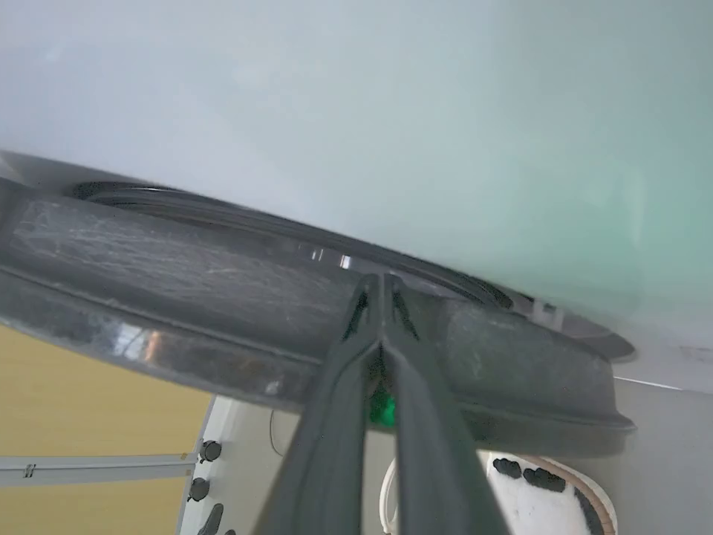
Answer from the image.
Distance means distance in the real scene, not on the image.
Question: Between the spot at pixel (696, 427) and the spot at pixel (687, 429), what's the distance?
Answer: 0.010 metres

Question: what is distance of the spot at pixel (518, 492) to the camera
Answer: 0.466 metres

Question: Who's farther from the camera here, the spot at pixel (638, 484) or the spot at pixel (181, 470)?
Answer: The spot at pixel (181, 470)

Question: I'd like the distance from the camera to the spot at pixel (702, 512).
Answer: 0.420 metres

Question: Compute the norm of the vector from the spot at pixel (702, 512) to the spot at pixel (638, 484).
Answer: 0.074 metres

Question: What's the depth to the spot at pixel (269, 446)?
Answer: 1.027 metres

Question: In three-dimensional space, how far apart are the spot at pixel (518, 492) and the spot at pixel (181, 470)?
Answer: 0.954 metres

